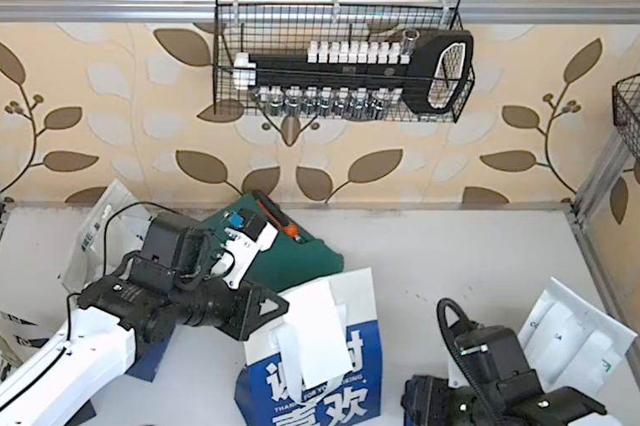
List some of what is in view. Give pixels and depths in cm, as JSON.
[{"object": "black socket tool set", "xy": [421, 73], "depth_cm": 85.3}]
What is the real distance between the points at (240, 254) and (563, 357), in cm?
45.8
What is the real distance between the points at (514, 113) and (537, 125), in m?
0.057
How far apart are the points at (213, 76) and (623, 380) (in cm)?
80.6
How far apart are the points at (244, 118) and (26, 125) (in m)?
0.395
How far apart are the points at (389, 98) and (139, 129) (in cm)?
46.6
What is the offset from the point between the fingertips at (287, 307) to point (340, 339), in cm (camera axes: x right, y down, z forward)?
7.2, 4.4, 2.4
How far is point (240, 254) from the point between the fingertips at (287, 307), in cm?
11.5
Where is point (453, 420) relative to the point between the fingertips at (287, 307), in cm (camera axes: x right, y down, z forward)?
20.1, 13.5, -4.0
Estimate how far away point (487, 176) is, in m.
1.190
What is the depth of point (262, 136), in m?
1.138
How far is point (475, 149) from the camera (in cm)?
115.9
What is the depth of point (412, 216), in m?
1.231
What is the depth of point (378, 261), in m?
1.119
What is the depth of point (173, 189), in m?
1.231
